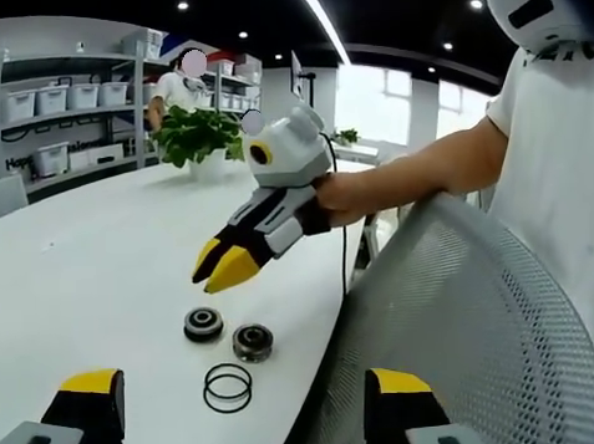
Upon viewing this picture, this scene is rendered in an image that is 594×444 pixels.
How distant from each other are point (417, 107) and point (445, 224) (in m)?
5.700

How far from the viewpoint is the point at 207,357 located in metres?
0.231

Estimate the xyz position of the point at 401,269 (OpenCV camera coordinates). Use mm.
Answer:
(124, 52, 290)

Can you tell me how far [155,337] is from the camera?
24.1 centimetres

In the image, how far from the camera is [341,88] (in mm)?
5127

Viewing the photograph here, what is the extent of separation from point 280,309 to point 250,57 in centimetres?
506.3

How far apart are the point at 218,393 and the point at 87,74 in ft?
10.464

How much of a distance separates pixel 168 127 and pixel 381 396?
3.300 feet

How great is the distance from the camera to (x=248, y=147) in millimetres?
255

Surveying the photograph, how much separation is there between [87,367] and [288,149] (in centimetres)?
30.1

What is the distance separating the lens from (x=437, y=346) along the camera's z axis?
16.5 centimetres

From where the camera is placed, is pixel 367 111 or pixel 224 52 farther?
pixel 367 111

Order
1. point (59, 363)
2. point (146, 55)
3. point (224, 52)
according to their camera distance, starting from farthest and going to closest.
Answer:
point (224, 52)
point (146, 55)
point (59, 363)

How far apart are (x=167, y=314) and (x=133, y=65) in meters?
2.900

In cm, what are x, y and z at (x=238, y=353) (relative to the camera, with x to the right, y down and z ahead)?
(-5.6, 13.1, 23.4)

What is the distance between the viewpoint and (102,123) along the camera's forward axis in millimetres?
2199

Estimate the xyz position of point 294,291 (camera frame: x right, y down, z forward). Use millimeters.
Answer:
(-2, 97, 362)

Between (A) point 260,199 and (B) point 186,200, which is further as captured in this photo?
(B) point 186,200

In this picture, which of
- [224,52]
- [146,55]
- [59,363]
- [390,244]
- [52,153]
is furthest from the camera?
[224,52]

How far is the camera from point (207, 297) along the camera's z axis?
32.4 centimetres

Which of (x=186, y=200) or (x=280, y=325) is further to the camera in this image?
(x=186, y=200)

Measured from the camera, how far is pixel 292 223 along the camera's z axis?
235 millimetres

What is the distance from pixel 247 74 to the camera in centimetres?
401.1
